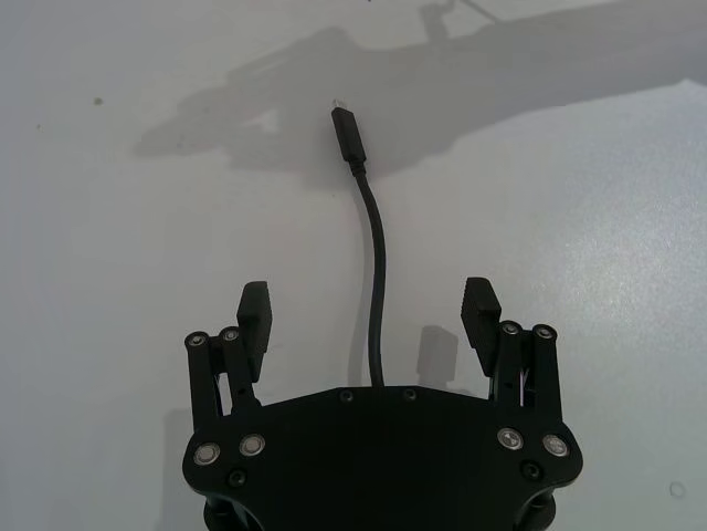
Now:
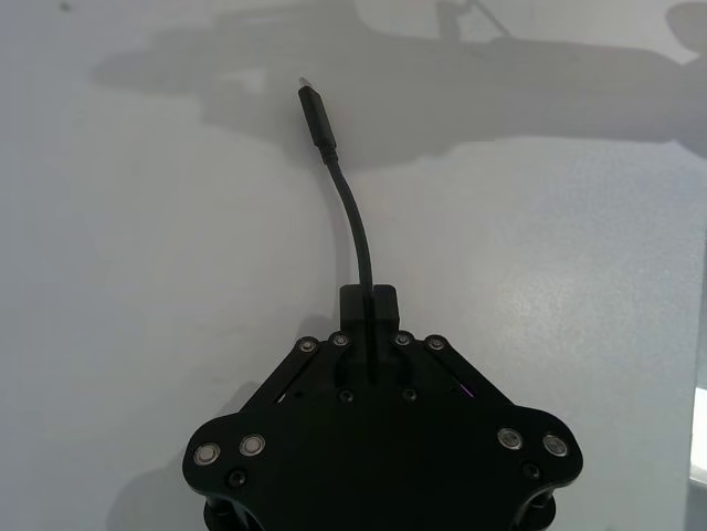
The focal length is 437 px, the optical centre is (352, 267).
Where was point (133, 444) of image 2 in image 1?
hidden
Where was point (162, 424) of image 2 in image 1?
hidden
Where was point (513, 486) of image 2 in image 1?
on the gripper
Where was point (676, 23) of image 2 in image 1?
out of view
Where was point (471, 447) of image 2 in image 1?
on the gripper
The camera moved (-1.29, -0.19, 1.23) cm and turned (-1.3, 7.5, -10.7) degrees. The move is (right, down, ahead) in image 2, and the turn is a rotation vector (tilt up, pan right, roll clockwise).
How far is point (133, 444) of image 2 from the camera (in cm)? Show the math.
Match in image 1: hidden, so can't triangulate
Depth by eye ≈ 16.9 cm
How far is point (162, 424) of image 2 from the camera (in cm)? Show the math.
Match in image 1: hidden, so can't triangulate
Depth by eye ≈ 17.1 cm
